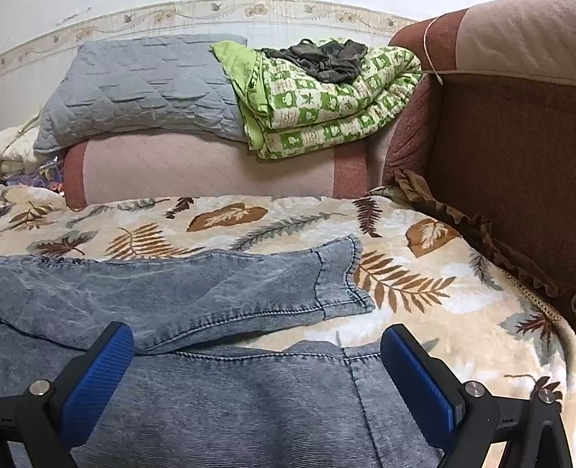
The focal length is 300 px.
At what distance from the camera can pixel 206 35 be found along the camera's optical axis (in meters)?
0.709

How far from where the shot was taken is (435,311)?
0.323 metres

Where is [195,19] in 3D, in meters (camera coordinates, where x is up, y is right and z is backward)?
(0.691, -0.274, -0.738)

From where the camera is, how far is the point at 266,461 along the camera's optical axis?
0.158m

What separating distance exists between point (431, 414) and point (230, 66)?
2.379 feet

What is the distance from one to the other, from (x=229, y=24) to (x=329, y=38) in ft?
1.069

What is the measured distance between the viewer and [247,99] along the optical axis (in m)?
0.569

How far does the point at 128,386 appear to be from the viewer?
202 mm

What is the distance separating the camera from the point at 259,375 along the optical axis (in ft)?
0.729

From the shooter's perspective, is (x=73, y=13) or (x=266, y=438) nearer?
(x=266, y=438)

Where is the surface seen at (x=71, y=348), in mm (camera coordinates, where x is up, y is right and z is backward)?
(-115, -210, -221)

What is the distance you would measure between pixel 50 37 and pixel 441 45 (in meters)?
1.252

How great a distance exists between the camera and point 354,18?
0.807 meters

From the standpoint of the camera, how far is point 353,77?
0.587 m

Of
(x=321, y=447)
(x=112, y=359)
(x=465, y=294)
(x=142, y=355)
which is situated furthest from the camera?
(x=465, y=294)

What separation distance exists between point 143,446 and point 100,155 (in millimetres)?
684

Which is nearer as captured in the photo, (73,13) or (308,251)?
(308,251)

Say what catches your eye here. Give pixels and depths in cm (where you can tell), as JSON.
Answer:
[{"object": "pants", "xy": [201, 404], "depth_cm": 19.8}, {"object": "brown headboard", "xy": [541, 166]}]
